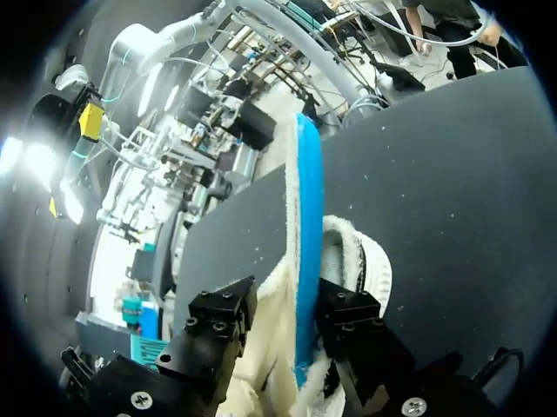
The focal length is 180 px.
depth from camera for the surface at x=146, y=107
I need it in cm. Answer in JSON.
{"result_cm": 331.5}
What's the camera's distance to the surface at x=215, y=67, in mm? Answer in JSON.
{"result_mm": 3523}
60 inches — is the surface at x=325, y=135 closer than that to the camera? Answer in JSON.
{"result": true}
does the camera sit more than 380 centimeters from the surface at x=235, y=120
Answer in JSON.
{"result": false}
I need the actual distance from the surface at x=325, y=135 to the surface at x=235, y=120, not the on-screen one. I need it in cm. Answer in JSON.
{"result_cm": 136.0}
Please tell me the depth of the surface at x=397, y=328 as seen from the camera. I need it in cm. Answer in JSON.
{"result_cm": 9.7}
